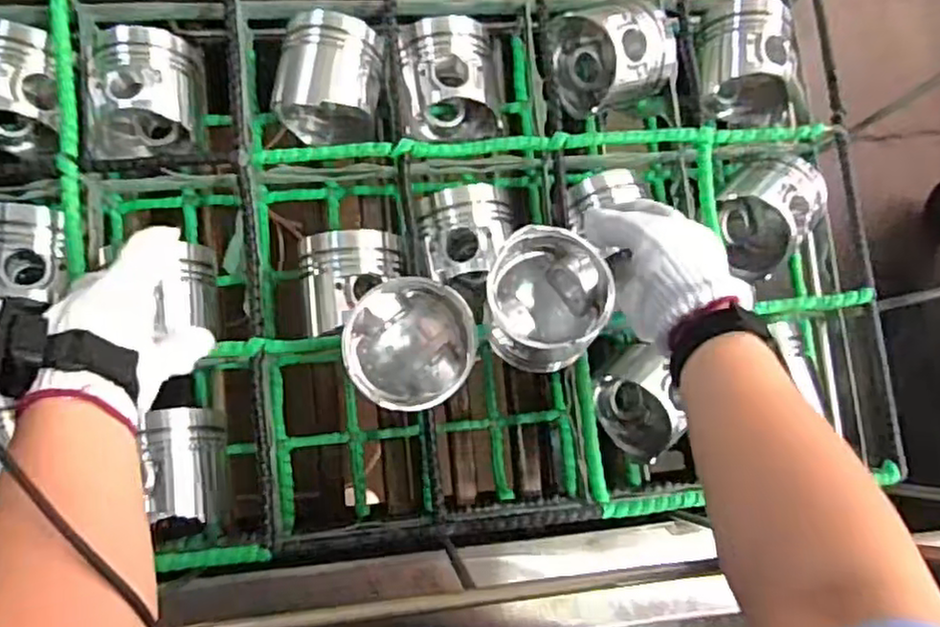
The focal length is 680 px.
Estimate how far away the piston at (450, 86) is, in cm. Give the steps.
Edges: (450, 15), (450, 143)
Actual size: about 11.7 cm
Size in the image = 143 - 15 = 128 px
Depth = focal length * actual size / size in the image = 680 * 11.7 / 128 = 62.2 cm
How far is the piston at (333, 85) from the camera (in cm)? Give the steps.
Edges: (326, 8), (326, 146)
Actual size: about 12.5 cm
Size in the image = 146 - 8 = 138 px
Depth = focal length * actual size / size in the image = 680 * 12.5 / 138 = 61.6 cm
